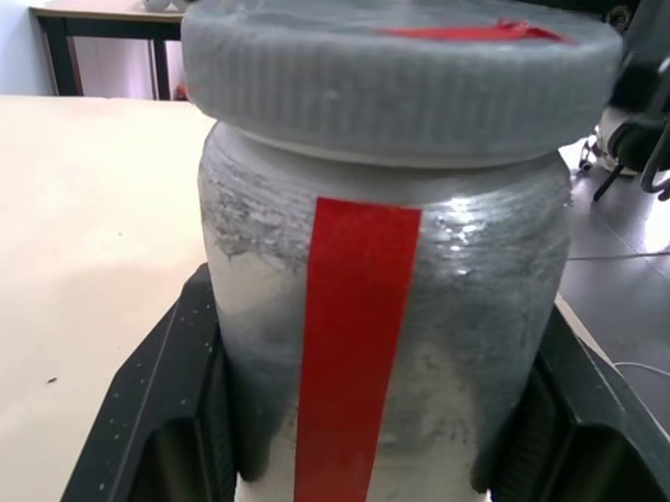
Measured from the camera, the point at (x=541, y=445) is 63 millimetres away.
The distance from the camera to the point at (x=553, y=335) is 69 millimetres.
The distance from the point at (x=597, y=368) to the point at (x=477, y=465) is 20 millimetres.
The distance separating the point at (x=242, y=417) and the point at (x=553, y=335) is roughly 44 millimetres.
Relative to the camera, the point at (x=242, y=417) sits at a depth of 68 millimetres.
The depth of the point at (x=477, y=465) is 69 millimetres.
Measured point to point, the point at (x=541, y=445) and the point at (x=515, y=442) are 7 millimetres apart.
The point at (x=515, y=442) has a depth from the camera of 70 millimetres.
